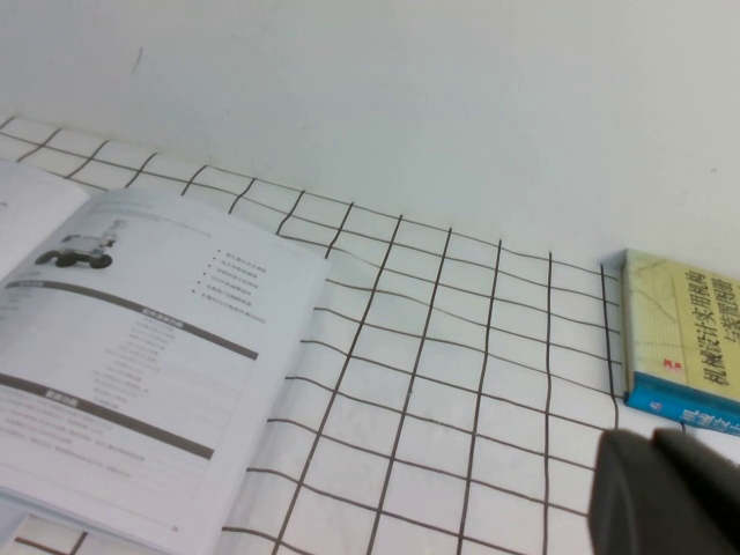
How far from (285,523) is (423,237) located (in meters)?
0.317

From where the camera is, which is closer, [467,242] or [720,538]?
[720,538]

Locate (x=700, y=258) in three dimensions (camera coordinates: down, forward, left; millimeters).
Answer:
(-30, 620, -291)

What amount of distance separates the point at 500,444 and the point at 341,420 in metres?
0.103

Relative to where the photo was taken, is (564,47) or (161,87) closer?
(564,47)

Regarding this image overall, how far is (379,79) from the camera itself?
1.876ft

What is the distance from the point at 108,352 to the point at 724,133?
1.556ft

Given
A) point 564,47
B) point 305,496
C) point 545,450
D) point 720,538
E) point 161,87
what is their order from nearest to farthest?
point 720,538
point 305,496
point 545,450
point 564,47
point 161,87

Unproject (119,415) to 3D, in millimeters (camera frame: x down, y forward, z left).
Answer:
(70, 401, 141)

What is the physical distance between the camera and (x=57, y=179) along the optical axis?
58.4cm

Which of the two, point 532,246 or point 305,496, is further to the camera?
point 532,246

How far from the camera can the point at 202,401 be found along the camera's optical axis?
427 mm

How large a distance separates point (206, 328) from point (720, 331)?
39.6 cm

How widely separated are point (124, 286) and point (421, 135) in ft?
0.902

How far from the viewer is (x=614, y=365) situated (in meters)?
0.536

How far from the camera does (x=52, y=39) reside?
61.5 centimetres

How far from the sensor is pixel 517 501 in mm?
420

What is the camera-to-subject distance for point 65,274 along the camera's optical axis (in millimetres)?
474

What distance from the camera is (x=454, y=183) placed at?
62.0 centimetres

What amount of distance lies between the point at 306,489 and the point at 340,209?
0.305 meters

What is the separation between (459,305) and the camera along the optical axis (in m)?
0.561

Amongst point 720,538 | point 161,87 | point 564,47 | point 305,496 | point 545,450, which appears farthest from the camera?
point 161,87

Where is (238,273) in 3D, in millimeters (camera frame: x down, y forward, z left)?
(-15, 524, 96)
